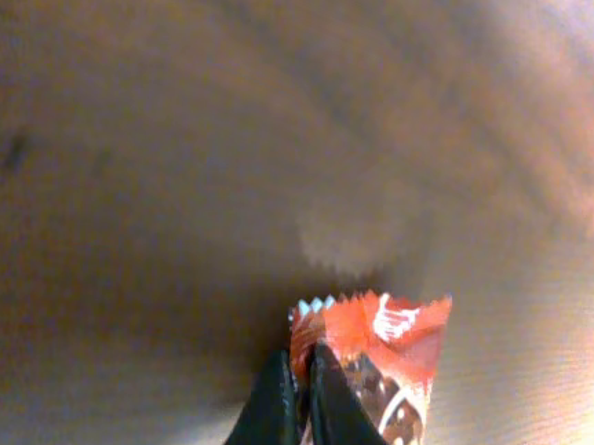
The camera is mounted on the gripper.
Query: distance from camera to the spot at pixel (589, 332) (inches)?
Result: Its depth is about 8.7 inches.
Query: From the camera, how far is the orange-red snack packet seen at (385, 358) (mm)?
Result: Its depth is about 111 millimeters.
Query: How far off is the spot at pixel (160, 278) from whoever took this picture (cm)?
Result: Roughly 7.5 centimeters.
